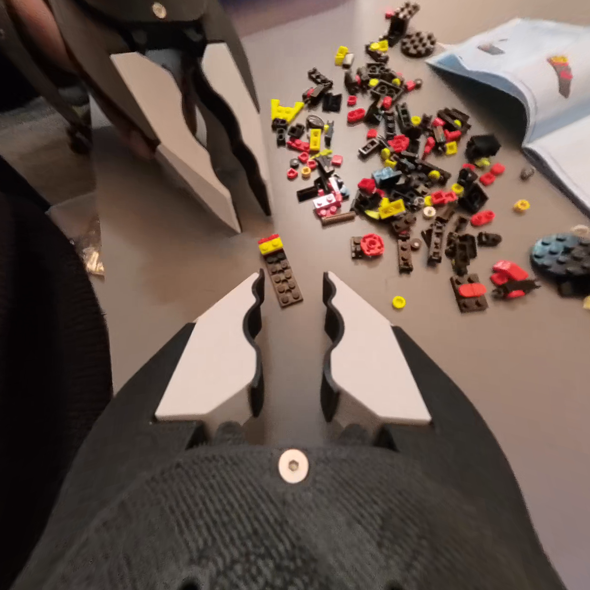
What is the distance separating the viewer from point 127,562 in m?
0.039

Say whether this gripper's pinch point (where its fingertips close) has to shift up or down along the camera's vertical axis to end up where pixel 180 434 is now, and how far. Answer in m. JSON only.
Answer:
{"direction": "down", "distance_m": 0.048}

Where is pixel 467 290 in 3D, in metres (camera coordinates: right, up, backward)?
(0.110, 0.003, -0.158)

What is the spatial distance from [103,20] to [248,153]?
0.084 m

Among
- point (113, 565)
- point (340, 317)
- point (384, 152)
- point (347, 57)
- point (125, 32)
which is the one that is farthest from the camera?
point (347, 57)

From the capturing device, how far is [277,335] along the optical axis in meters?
0.167

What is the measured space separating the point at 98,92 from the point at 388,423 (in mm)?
185

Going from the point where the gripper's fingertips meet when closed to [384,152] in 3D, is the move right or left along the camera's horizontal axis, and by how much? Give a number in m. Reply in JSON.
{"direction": "right", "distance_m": 0.071}

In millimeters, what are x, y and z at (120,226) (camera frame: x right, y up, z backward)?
(-145, 57, -206)

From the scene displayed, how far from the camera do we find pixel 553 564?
0.121 metres

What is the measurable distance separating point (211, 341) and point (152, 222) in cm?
16.7

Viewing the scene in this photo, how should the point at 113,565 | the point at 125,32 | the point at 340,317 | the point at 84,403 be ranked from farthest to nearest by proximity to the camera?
the point at 84,403
the point at 125,32
the point at 340,317
the point at 113,565

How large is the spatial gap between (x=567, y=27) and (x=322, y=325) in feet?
1.066

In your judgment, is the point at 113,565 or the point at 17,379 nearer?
the point at 113,565

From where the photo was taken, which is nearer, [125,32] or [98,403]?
[125,32]

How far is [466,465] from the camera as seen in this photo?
0.054 m

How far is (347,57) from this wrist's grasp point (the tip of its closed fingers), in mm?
233

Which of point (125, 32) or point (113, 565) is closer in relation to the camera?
point (113, 565)

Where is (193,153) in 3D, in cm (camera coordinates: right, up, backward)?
(-5.8, 8.1, -14.2)

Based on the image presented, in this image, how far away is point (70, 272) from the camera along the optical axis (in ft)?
0.648

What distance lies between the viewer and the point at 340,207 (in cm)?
19.2

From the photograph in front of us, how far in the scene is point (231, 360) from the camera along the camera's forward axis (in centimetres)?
7.8

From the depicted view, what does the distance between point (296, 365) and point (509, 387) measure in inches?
4.96

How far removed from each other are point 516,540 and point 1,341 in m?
0.226

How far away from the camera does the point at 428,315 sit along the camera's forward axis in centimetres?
16.2

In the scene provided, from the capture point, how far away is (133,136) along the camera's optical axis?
0.481 ft

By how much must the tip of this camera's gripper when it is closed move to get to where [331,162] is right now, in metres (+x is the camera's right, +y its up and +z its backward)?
(0.030, 0.095, -0.052)
